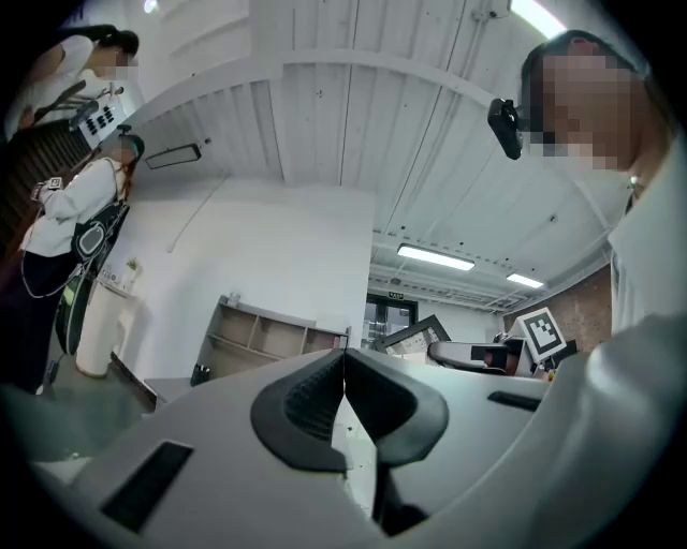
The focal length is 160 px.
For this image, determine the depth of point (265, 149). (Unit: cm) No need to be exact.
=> Roughly 149 centimetres.
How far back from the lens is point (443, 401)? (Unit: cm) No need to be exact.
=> Roughly 5 centimetres.
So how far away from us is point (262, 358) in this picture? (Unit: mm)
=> Roughly 894 millimetres.
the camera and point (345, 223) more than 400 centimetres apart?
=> No.
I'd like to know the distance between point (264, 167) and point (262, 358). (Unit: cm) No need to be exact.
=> Roughly 206 centimetres.
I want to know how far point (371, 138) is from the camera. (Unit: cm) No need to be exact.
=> Roughly 128 centimetres.
